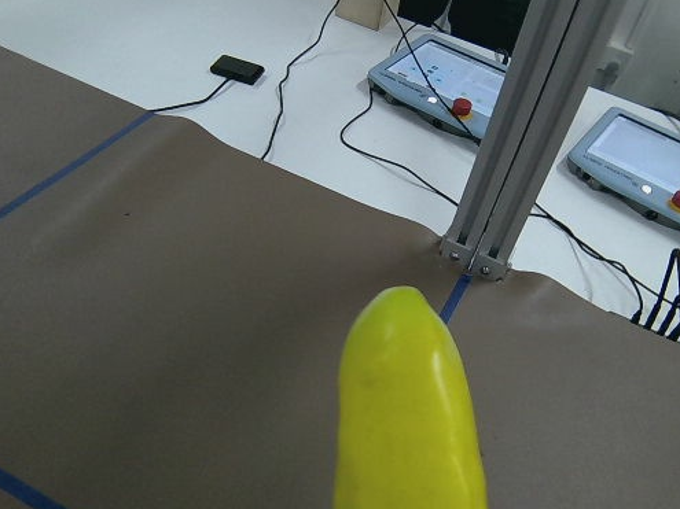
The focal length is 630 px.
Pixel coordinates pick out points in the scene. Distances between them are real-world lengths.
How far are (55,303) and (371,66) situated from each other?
74.9 centimetres

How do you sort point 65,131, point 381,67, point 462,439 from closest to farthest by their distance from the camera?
point 462,439 < point 65,131 < point 381,67

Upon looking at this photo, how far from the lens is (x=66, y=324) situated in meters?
0.509

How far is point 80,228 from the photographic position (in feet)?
1.924

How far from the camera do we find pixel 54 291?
0.531m

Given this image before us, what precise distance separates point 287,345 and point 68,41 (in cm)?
74.9

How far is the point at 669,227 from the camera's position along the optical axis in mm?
896

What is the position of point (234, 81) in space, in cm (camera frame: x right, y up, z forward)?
(-16.5, 27.1, 101.0)

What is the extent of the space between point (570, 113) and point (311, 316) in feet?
0.881

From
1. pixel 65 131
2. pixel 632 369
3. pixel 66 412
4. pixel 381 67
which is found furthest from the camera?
pixel 381 67

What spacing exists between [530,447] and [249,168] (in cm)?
39.9

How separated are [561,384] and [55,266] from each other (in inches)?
17.50

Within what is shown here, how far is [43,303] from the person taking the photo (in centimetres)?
52.0

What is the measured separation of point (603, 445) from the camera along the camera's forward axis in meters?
0.499

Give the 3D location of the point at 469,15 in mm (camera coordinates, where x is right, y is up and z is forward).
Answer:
(293, 542, 1446)

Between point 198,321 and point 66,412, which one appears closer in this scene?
point 66,412

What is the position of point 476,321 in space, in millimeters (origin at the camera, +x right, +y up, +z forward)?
(125, -62, 575)

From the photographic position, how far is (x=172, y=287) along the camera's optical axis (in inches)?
21.71

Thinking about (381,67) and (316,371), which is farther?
(381,67)

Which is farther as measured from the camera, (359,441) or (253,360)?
(253,360)

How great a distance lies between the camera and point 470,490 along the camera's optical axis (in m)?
0.135

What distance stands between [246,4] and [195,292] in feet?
2.713

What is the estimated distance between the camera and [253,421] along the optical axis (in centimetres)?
47.1
